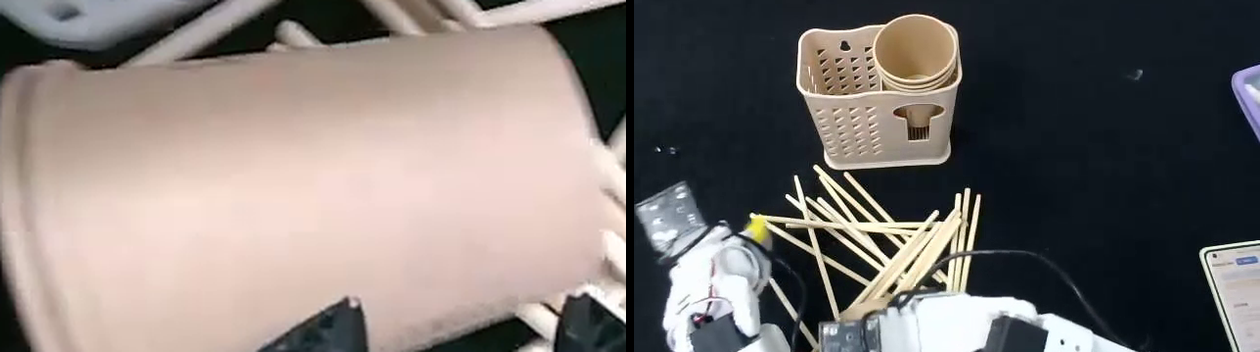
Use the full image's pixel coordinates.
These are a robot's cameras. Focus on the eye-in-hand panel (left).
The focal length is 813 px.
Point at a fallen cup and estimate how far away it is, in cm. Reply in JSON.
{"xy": [289, 196], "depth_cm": 12.9}
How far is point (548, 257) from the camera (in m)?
0.144
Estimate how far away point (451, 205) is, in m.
0.135
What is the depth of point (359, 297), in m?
0.135
